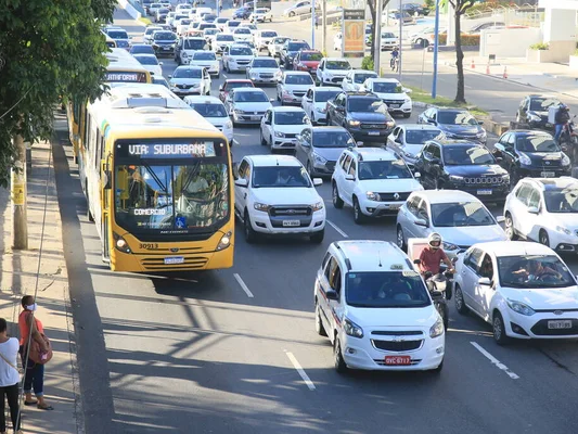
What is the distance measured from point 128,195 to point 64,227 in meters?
7.06

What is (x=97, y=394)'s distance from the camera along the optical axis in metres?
15.9

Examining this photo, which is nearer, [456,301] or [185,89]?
[456,301]

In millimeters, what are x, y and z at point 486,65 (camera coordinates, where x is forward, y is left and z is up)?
(69319, -12407, 9510)

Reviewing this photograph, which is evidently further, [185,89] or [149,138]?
[185,89]

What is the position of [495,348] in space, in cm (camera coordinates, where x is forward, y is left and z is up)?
(1791, -335, -214)

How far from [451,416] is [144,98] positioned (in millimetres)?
11752

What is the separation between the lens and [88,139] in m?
26.4

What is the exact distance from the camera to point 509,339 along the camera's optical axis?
58.8ft

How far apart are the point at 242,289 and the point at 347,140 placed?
12.9m

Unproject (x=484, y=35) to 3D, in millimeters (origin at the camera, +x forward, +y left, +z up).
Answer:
(73631, -13034, 12129)

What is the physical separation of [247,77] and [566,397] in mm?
45320

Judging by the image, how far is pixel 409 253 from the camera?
2095 cm

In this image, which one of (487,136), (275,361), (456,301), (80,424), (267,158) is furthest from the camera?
(487,136)

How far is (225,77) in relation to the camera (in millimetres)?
62561

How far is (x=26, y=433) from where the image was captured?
13842mm

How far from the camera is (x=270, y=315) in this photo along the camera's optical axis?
1995 cm

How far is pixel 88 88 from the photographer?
1577 cm

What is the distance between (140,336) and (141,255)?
242cm

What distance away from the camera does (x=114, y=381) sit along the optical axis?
1640 cm

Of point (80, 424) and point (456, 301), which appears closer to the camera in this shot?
point (80, 424)

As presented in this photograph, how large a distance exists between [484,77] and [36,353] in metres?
51.7

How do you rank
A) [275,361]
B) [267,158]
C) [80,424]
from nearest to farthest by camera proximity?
1. [80,424]
2. [275,361]
3. [267,158]
